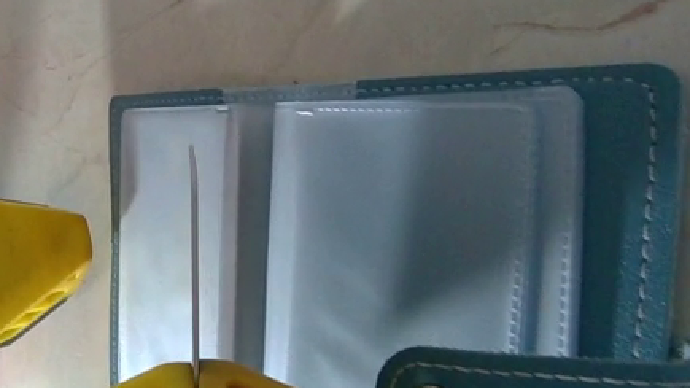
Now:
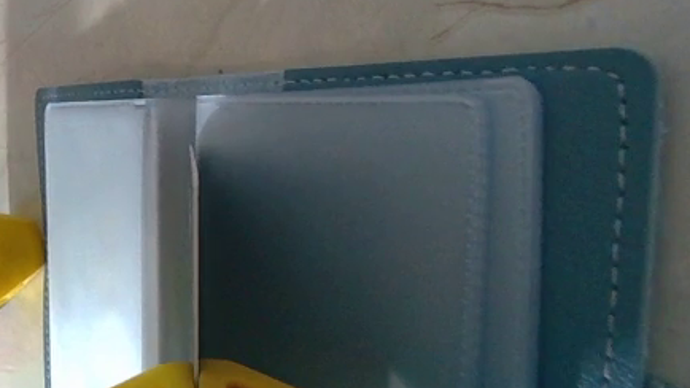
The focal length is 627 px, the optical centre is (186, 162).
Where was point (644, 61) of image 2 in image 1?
[671, 73]
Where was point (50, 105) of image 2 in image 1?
[127, 111]
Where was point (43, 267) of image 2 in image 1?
[111, 259]
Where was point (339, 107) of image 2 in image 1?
[407, 110]
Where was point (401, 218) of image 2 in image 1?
[461, 204]
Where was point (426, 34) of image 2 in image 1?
[484, 50]
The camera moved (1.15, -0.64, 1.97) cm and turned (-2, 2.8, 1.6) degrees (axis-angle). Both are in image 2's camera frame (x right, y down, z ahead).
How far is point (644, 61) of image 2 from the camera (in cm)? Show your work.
Match in image 1: (671, 73)
Lens distortion: small
Corrected for the turn = (671, 73) rotated by (2, -2.8, -1.6) degrees = (624, 41)
Shift in x = 624 − 644 = -20 px
Pixels from centre = 624 − 186 = 438 px
Depth = (focal length × move right − pixels from centre × move ahead) ÷ shift = (627 × 1.15 − 438 × 1.97) ÷ (-20) = (721.05 − 862.86) ÷ (-20) = -141.81 ÷ (-20) = 7.1 cm
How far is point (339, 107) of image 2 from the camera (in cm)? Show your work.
Match in image 1: (407, 110)
Lens distortion: small
Corrected for the turn = (407, 110) rotated by (2, -2.8, -1.6) degrees = (372, 83)
Shift in x = 372 − 339 = 33 px
Pixels from centre = 372 − 186 = 186 px
Depth = (focal length × move right − pixels from centre × move ahead) ÷ shift = (627 × 1.15 − 186 × 1.97) ÷ 33 = (721.05 − 366.42) ÷ 33 = 354.63 ÷ 33 = 10.7 cm
